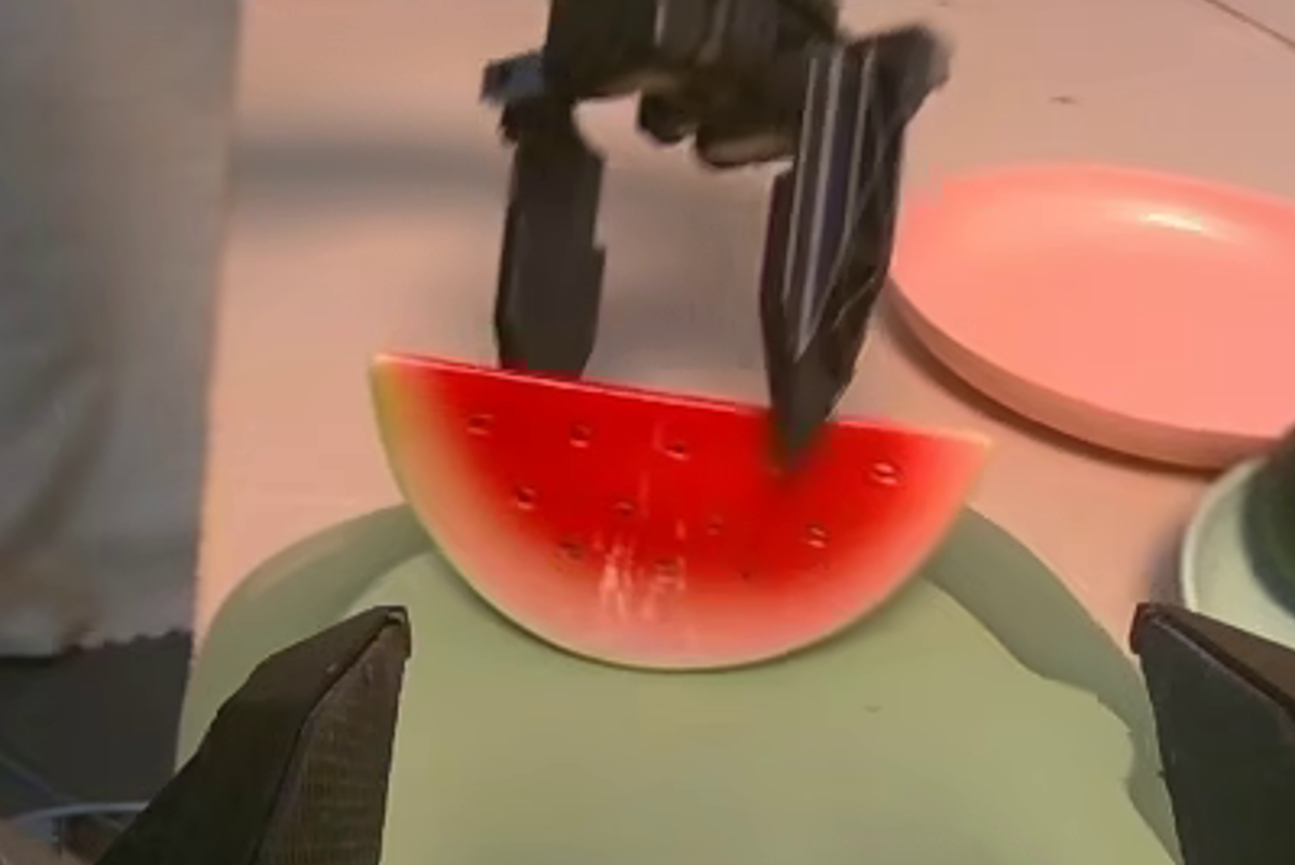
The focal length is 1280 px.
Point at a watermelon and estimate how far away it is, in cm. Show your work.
Pixel: (629, 526)
Edge pixels: (405, 495), (918, 567)
Size in pixels = sqrt((918 - 405)^2 + (567 - 495)^2) = 518 px
Real size: about 11.1 cm
Distance from the camera = focal length * real size / size in pixels = 1280 * 11.1 / 518 = 27.4 cm
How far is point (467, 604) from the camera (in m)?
0.300
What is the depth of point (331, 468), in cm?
34.3
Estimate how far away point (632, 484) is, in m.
0.267
